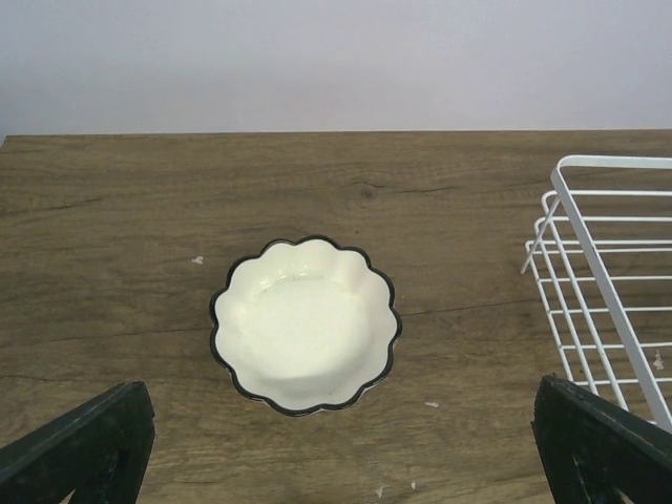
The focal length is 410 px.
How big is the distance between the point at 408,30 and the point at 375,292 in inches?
9.57

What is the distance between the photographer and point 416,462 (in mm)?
300

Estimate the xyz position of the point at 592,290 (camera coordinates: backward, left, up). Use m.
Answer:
(-0.385, -0.239, -0.033)

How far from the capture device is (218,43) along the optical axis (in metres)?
0.37

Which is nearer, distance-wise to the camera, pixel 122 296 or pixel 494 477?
pixel 494 477

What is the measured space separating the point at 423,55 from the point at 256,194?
0.21 m

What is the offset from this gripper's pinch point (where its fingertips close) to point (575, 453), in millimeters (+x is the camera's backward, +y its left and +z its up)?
(17, -45, -3)

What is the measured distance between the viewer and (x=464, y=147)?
47.4 centimetres

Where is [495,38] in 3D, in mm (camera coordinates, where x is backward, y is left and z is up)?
(-390, -148, 208)

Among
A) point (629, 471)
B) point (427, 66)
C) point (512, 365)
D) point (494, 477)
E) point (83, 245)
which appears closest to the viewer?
point (629, 471)

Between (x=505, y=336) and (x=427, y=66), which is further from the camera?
(x=427, y=66)

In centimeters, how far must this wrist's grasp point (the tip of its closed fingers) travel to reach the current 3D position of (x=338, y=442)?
23.3

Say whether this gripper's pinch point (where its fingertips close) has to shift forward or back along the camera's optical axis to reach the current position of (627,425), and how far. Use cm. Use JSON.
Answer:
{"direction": "back", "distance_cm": 2.8}

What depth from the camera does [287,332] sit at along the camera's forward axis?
33.4 centimetres

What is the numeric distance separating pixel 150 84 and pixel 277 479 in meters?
0.37

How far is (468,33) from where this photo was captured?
38.3cm

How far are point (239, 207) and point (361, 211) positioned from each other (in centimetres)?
12.1

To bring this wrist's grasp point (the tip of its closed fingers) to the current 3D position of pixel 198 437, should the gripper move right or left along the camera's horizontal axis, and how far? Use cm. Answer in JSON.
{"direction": "left", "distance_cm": 10.4}

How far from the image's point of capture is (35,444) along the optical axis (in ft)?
0.21

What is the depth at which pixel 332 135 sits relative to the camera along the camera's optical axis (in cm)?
46.8

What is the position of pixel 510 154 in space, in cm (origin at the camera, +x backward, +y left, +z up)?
(-47.3, -19.7, 11.6)

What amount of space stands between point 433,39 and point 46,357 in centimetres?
43.2

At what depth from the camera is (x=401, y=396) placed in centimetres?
32.4

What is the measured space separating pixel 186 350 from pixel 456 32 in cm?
37.1

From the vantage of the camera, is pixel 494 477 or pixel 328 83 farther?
pixel 328 83

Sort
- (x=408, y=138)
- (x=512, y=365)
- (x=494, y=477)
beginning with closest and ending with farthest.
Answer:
(x=494, y=477)
(x=512, y=365)
(x=408, y=138)

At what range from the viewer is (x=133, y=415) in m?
0.09
